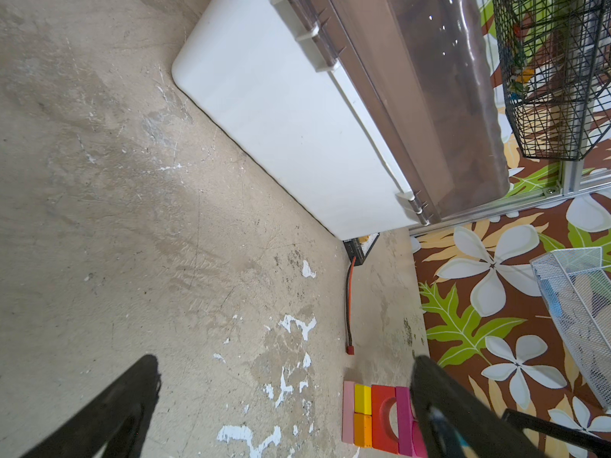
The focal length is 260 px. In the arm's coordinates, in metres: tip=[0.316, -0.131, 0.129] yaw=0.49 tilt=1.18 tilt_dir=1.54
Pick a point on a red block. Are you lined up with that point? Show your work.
Red block: at (385, 439)
Going straight down, the gripper lands at: (138, 372)
Gap right in the image: about 0.265 m
Gap up in the image: about -0.068 m
Image right, in the arm's axes = (cos(yaw), sin(yaw)) = (cos(0.49), sin(0.49)) = (0.882, 0.471)
Image up, in the arm's axes = (-sin(yaw), cos(yaw)) = (-0.471, 0.882)
Move = gap right * image right + gap up * image up = 0.265 * (0.882, 0.471) + (-0.068) * (-0.471, 0.882) = (0.266, 0.065) m
Target = tip + move = (0.316, -0.131) + (0.266, 0.065) = (0.582, -0.066) m
Distance to move = sqrt(0.266^2 + 0.065^2) = 0.274 m
Lined up (within 0.02 m)? 0.274 >= 0.02, so no
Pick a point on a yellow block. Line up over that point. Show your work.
Yellow block: at (362, 393)
Going straight down, the gripper lands at: (138, 372)
Gap right in the image: about 0.257 m
Gap up in the image: about -0.026 m
Image right, in the arm's axes = (cos(yaw), sin(yaw)) = (cos(0.49), sin(0.49)) = (0.882, 0.471)
Image up, in the arm's axes = (-sin(yaw), cos(yaw)) = (-0.471, 0.882)
Move = gap right * image right + gap up * image up = 0.257 * (0.882, 0.471) + (-0.026) * (-0.471, 0.882) = (0.239, 0.098) m
Target = tip + move = (0.316, -0.131) + (0.239, 0.098) = (0.555, -0.033) m
Distance to move = sqrt(0.239^2 + 0.098^2) = 0.258 m
Lined up to begin with (within 0.02 m)? 0.258 >= 0.02, so no
